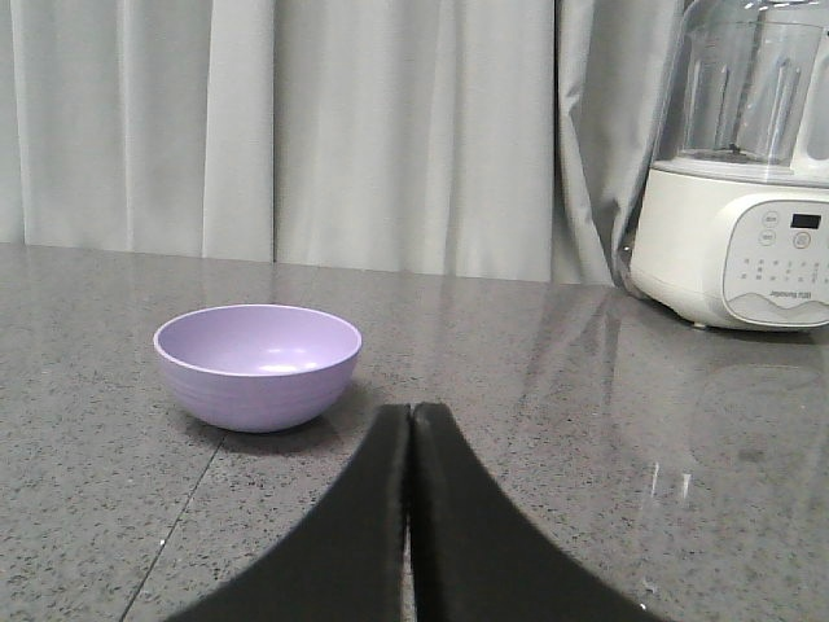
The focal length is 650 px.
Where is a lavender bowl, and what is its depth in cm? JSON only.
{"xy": [242, 349], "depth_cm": 48.5}
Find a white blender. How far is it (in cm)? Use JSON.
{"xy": [732, 233], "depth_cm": 66.5}
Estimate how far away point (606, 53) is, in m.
0.85
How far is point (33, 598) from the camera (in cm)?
27.8
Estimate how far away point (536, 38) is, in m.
0.81
